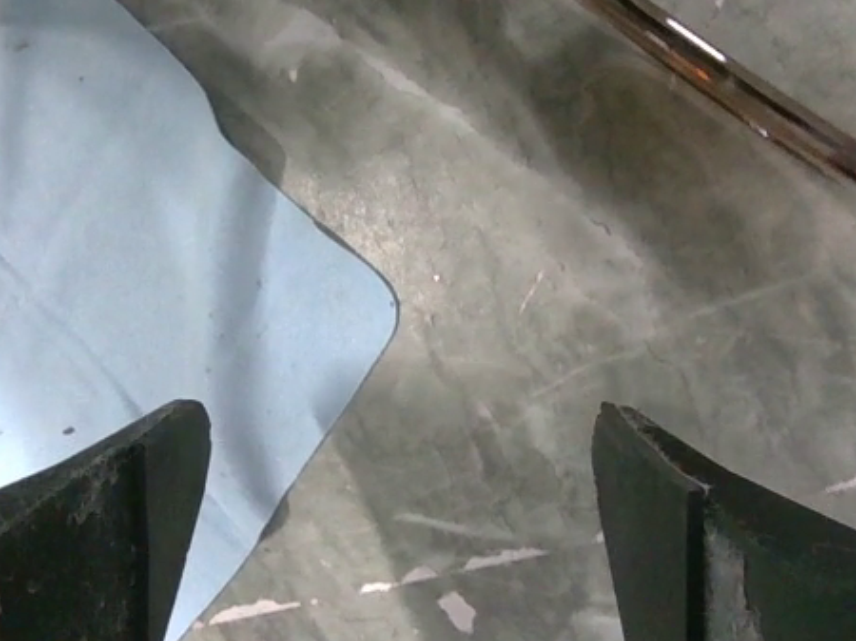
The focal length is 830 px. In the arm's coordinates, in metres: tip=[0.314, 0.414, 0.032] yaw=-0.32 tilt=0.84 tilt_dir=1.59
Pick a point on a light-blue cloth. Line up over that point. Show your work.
Light-blue cloth: pixel (77, 274)
Where the gripper would land: (434, 405)
Offset right in the image ~ -0.088 m
Offset up in the image ~ 0.026 m
Image right, in the arm's axes = (cos(yaw), sin(yaw)) = (cos(-0.32), sin(-0.32)) = (0.949, -0.315)
Image up, in the arm's axes = (-sin(yaw), cos(yaw)) = (0.315, 0.949)
Move = offset right * image right + offset up * image up = -0.088 * (0.949, -0.315) + 0.026 * (0.315, 0.949) = (-0.075, 0.052) m
Goal = tip + move = (0.314, 0.414) + (-0.075, 0.052) = (0.239, 0.466) m
Distance to move = sqrt((-0.075)**2 + 0.052**2) = 0.091 m
Lined up before the move (within 0.02 m)? 0.091 >= 0.02, so no
